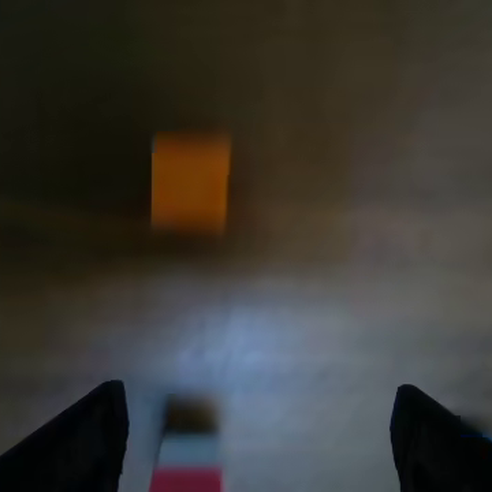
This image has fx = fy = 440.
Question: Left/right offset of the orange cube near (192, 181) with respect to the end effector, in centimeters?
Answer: left 2.6 centimeters

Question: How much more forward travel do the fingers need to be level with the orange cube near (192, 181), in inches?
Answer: 2.9 inches

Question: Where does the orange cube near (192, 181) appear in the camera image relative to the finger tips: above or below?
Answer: above

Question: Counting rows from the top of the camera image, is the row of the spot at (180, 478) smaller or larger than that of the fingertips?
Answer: larger

